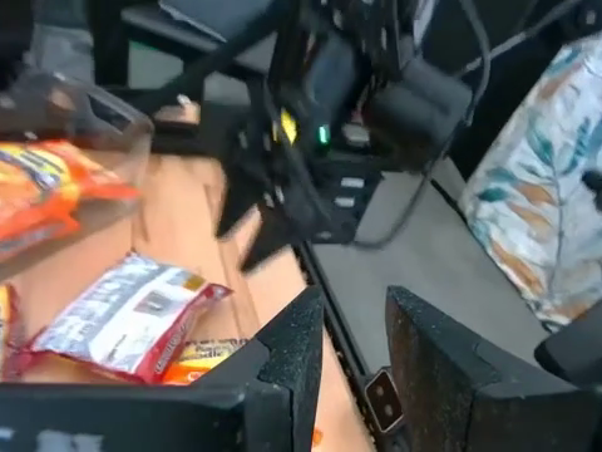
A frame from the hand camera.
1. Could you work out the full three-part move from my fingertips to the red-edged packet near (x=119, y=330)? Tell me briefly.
The red-edged packet near (x=119, y=330) is 6.6 inches to the left, 5.2 inches down and 7.1 inches forward.
